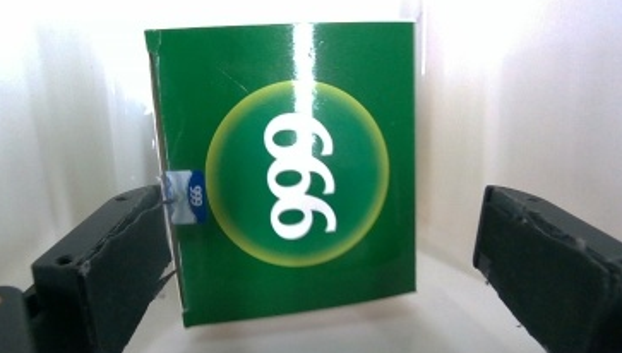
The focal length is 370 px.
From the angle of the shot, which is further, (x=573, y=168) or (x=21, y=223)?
(x=573, y=168)

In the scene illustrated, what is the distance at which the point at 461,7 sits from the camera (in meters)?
0.20

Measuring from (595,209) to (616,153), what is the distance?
1.39 inches

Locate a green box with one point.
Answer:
(288, 204)

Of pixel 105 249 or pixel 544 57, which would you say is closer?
pixel 105 249

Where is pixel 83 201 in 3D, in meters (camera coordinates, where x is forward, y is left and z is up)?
(0.170, 0.108, -0.012)

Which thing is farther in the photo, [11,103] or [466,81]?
[466,81]

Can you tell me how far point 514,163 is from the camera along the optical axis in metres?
0.22

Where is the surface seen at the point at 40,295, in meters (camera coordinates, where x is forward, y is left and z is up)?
(0.060, 0.046, -0.020)

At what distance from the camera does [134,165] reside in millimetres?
172

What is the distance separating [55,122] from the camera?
162 mm

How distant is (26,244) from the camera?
16.7 centimetres

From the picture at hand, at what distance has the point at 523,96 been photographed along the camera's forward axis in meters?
0.21

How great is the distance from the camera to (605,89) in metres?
0.22

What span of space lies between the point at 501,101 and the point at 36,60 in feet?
0.76

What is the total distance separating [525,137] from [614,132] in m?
0.06

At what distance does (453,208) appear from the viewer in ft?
0.70
